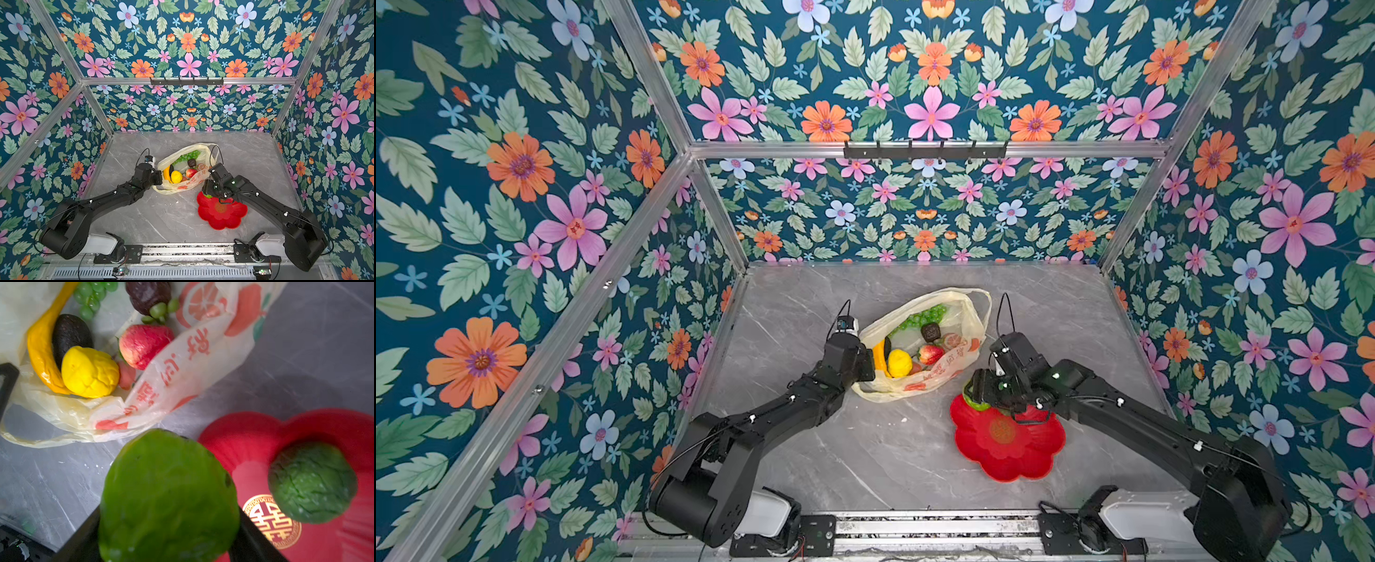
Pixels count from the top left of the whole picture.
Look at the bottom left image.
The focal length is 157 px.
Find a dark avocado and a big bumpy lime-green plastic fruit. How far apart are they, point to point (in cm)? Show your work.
Dark avocado: at (72, 335), depth ≈ 22.4 cm
Big bumpy lime-green plastic fruit: at (169, 487), depth ≈ 6.7 cm
Gap in the image plane ≈ 19.2 cm
Depth gap = 22.4 − 6.7 = 15.7 cm
Distance = √(gap in the image plane² + depth gap²) = √(19.2² + 15.7²) = 24.8 cm
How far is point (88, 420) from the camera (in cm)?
22.3
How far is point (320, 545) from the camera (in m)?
0.170
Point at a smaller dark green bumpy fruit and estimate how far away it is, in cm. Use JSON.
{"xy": [312, 483], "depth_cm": 12.7}
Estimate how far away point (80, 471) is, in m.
0.293
